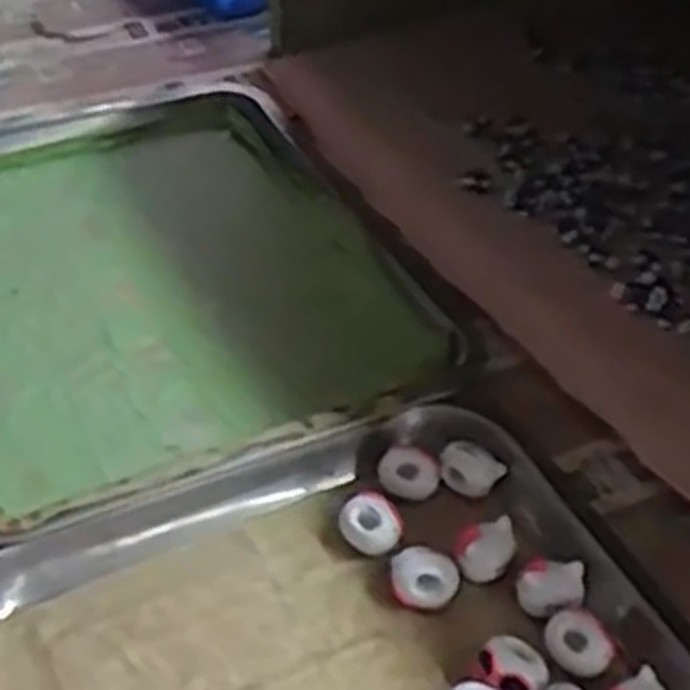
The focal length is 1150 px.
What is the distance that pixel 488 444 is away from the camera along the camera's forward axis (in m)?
0.50

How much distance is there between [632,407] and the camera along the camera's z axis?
532 millimetres

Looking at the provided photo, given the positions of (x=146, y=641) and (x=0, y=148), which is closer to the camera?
(x=146, y=641)

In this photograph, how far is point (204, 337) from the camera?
0.57 metres

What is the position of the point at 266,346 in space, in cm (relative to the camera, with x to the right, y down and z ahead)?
(-3.8, 0.1, 55.9)

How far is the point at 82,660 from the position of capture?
1.407ft

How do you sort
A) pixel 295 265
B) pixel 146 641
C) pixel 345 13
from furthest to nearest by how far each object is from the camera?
pixel 345 13, pixel 295 265, pixel 146 641

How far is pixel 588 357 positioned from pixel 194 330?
19.3 cm

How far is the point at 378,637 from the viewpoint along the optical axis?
0.45 metres

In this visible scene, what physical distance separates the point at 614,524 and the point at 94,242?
0.32m

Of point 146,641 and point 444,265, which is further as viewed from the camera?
point 444,265

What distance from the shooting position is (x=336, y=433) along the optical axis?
1.638ft

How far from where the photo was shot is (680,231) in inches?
24.21

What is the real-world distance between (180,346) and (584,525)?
0.21 m

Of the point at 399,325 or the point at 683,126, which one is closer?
the point at 399,325

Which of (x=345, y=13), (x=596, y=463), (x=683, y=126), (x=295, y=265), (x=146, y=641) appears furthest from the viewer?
(x=345, y=13)

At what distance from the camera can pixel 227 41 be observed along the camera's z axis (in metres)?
0.81

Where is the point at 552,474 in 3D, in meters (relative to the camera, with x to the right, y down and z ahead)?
(0.090, 0.056, 0.501)

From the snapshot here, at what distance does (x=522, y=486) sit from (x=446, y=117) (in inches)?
11.80

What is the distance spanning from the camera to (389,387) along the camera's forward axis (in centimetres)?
52.7

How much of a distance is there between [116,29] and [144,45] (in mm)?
38

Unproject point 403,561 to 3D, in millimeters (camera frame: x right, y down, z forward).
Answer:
(23, 84, 450)
